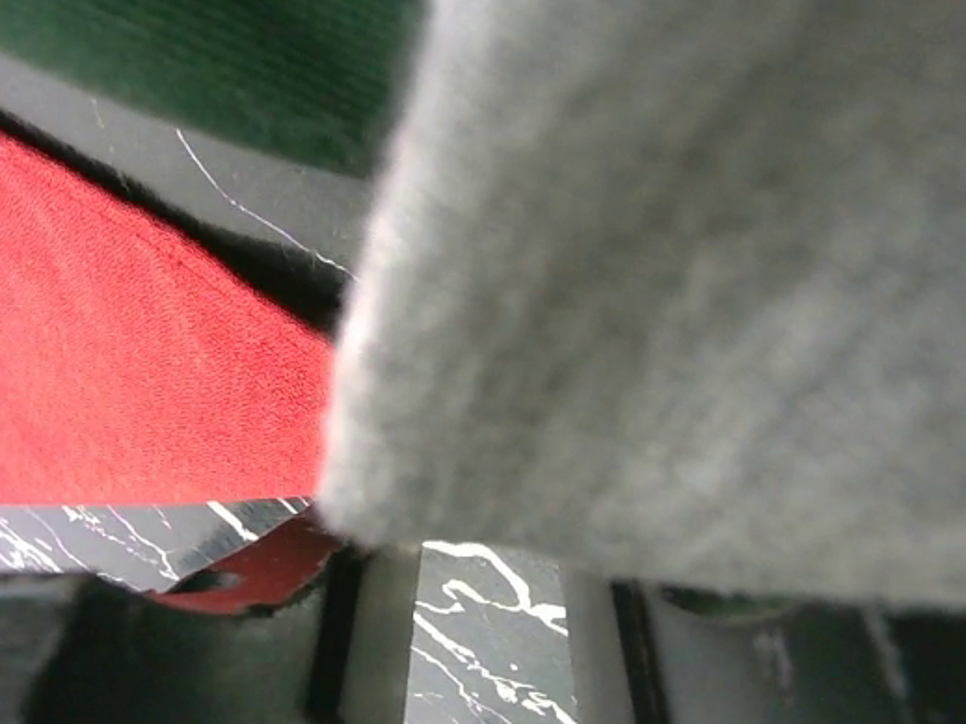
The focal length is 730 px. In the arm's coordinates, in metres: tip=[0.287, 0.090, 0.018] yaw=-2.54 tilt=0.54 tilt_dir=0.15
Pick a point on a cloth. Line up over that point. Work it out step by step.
Cloth: pixel (146, 382)
Where the gripper would land: (497, 433)
Offset right in the image ≈ -0.108 m
Offset up in the image ≈ -0.022 m (measured in the arm's xy plane; from this camera angle, the point appears above the landing spot)
Image right, in the arm's axes = (cos(yaw), sin(yaw)) = (cos(-2.54), sin(-2.54)) = (-0.824, -0.566)
Image up, in the arm's axes = (-sin(yaw), cos(yaw)) = (0.566, -0.824)
Move = offset right × image right + offset up × image up = -0.108 × (-0.824, -0.566) + (-0.022) × (0.566, -0.824) = (0.077, 0.079) m
New position = tip + move = (0.287, 0.090) + (0.077, 0.079) = (0.364, 0.169) m
Length of the move = √(0.077² + 0.079²) = 0.110 m
Lined up before moving (within 0.02 m)? 0.110 ≥ 0.02, so no
